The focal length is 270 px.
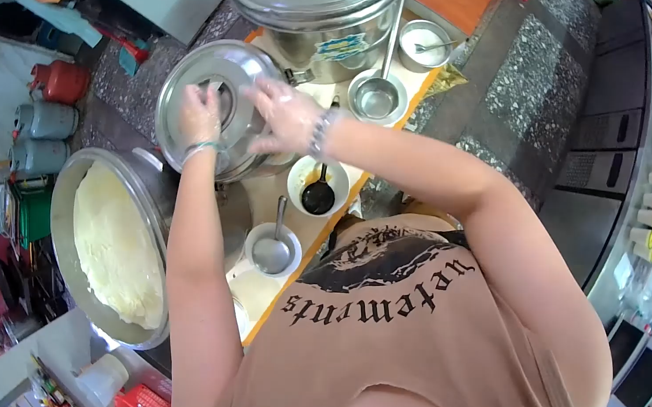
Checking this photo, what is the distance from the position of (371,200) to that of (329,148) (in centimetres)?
110.2

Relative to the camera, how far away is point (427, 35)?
26.69 inches

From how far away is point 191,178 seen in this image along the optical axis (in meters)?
0.359

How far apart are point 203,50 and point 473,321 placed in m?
0.583

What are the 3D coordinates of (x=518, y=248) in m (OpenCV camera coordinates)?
(0.176, 0.043, 0.202)

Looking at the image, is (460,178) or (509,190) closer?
(509,190)

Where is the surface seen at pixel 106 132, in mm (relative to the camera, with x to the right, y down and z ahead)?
(-1666, -515, 1492)

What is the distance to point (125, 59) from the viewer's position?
131.5cm

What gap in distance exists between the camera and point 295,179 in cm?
77.5

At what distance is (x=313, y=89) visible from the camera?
2.549 feet

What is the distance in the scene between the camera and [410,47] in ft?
2.280

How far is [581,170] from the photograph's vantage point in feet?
3.201

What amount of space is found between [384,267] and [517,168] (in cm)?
153.7

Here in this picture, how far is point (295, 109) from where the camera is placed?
0.339 metres

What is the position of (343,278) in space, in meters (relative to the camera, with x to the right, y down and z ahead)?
(0.017, 0.079, 0.277)

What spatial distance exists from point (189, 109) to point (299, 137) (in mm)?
211

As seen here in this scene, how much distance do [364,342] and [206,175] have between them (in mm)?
310

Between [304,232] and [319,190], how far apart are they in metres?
0.174

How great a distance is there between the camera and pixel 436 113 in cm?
133.3
